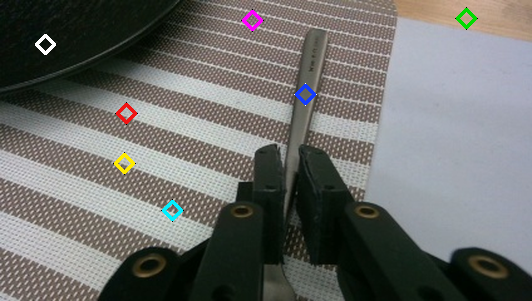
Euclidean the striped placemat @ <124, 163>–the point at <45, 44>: 8.4 cm.
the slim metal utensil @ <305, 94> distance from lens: 12.9 cm.
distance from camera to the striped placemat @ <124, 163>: 11.8 cm.
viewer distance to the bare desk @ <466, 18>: 17.7 cm.
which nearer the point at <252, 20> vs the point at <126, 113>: The point at <126, 113>.
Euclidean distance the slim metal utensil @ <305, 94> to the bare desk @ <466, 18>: 13.7 cm.
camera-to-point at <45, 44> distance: 14.1 cm.
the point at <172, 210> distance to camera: 10.8 cm.
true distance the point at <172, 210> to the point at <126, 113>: 5.7 cm.
